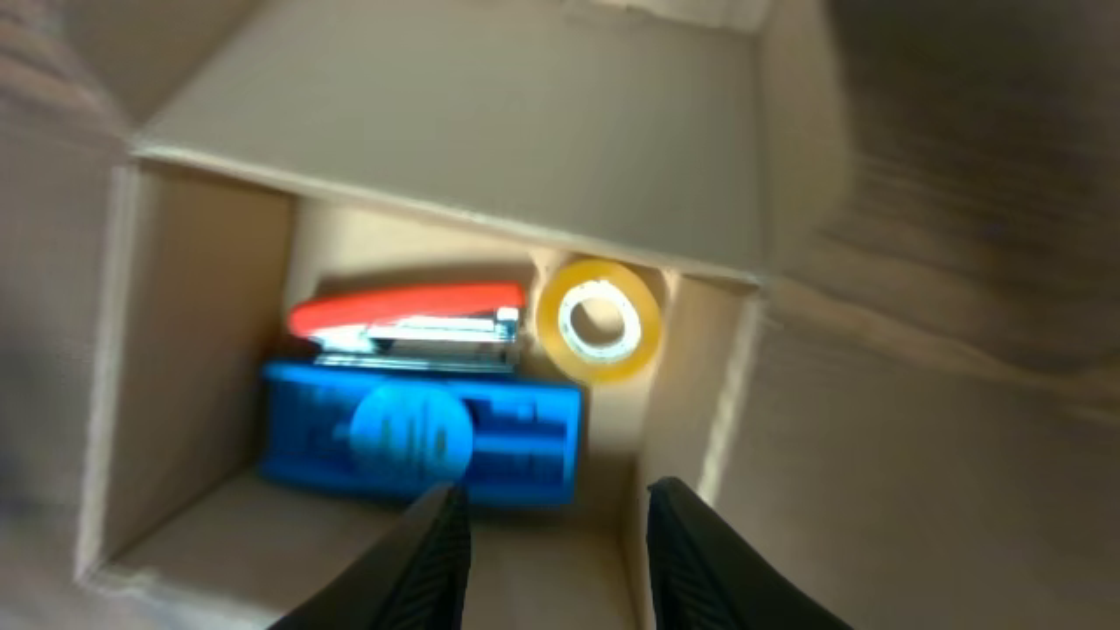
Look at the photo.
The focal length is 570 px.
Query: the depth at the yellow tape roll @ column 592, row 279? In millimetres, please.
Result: Roughly 253 millimetres.
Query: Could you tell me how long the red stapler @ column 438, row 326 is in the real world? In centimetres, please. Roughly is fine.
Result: Maybe 10 centimetres.
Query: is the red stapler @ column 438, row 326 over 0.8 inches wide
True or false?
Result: true
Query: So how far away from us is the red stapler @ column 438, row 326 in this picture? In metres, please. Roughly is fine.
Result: It's about 0.25 metres away.
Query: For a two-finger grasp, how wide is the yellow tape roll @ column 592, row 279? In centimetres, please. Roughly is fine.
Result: About 6 centimetres, judging by the image.
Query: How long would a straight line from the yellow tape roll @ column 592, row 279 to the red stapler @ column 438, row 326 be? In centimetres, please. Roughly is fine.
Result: The distance is about 7 centimetres.
